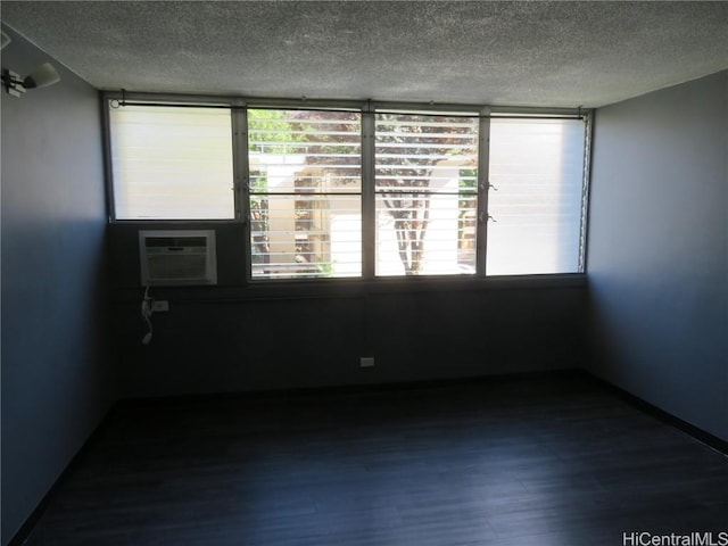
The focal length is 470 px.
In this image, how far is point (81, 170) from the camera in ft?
9.81

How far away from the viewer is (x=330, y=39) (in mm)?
2354

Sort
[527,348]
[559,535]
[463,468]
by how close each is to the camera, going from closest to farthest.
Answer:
[559,535], [463,468], [527,348]

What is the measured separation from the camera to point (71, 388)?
9.20 feet

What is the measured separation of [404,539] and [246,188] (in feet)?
8.56

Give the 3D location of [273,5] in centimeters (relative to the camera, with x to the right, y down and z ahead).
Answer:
(-38, -111, 197)

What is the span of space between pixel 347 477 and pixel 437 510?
56 centimetres

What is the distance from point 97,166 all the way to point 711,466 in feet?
14.3

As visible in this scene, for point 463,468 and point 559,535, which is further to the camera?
point 463,468

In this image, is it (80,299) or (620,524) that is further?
(80,299)

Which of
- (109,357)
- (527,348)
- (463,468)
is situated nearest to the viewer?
(463,468)

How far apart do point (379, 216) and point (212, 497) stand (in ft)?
7.64

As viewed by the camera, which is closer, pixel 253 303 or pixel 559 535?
pixel 559 535

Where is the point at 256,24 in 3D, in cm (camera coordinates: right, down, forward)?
(-49, -114, 217)

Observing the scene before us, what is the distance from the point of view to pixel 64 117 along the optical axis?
9.00ft

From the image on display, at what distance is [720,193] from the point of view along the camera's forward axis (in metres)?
2.90

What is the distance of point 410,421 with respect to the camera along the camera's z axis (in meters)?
3.43

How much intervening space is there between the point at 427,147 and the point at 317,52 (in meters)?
1.52

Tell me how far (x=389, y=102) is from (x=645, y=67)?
1.75 m

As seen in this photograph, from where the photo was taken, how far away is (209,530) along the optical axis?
2268 millimetres

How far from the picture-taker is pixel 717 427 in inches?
117

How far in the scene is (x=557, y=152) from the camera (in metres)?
4.10

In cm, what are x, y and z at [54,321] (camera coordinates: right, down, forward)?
(-169, 26, 258)
